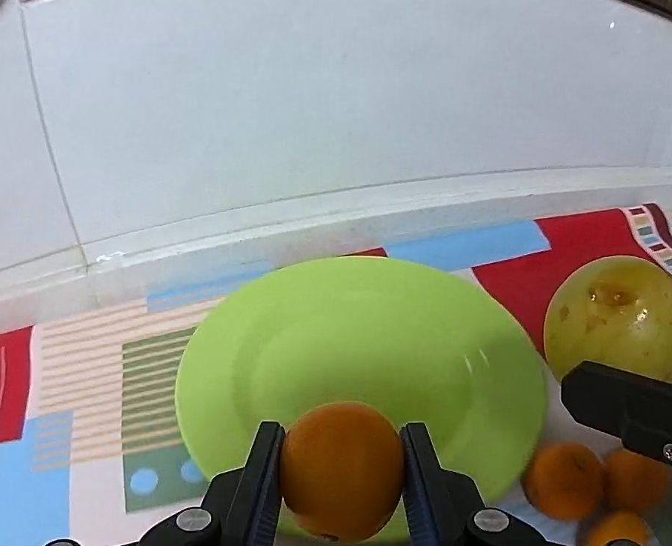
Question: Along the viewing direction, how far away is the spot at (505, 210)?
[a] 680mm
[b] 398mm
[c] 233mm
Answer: [b] 398mm

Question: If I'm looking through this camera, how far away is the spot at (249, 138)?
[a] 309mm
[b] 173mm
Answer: [a] 309mm

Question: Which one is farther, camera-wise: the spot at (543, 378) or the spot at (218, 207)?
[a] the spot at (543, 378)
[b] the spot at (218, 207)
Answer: [b] the spot at (218, 207)

